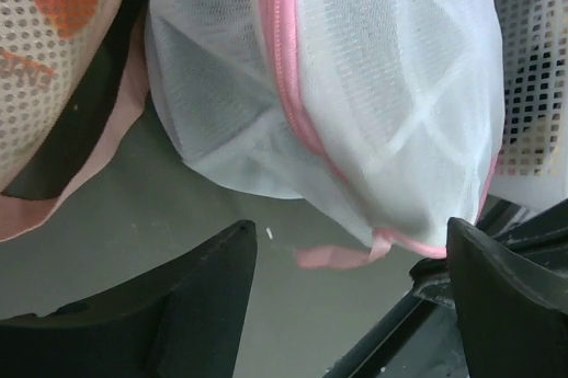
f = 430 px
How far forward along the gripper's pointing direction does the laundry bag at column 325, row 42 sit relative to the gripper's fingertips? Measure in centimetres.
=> 2.1 centimetres
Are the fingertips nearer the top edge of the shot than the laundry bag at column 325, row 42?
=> no
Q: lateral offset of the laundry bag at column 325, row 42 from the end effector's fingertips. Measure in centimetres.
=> 0.7 centimetres to the left
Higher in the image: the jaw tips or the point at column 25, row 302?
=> the jaw tips
